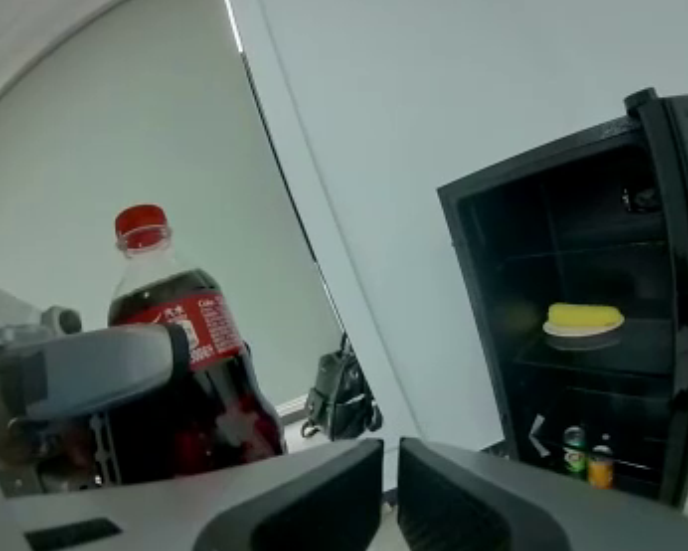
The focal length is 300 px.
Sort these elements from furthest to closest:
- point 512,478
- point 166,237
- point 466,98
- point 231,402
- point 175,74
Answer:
point 175,74 > point 466,98 > point 166,237 > point 231,402 > point 512,478

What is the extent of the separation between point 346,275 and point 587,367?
2.330 ft

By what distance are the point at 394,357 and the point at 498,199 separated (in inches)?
24.47

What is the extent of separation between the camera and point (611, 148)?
263 mm

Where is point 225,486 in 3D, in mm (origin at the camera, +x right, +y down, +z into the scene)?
(-33, 54, 68)

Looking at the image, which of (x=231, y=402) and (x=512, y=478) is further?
(x=231, y=402)

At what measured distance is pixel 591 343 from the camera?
0.486 metres

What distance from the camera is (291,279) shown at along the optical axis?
1217 millimetres

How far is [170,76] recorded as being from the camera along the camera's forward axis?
3.726 feet

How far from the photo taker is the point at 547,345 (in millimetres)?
569

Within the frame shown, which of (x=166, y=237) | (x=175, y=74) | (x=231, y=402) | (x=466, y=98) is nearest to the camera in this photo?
(x=231, y=402)

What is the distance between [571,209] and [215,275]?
123.6 centimetres

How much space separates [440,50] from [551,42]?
394 mm

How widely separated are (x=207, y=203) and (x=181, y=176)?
0.551 feet

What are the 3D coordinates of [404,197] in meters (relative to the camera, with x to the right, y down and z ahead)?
(0.186, -0.246, 0.920)

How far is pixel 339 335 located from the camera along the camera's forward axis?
1.233 metres

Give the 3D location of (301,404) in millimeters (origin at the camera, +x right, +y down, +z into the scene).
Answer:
(-193, 545, 1225)

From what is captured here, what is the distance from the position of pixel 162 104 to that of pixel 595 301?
67.03 inches

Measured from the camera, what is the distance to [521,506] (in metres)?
0.051

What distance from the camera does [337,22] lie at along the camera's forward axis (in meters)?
0.890

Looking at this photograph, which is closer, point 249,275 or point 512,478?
point 512,478

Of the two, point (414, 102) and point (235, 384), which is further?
point (414, 102)

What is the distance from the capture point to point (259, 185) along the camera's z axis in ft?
3.887
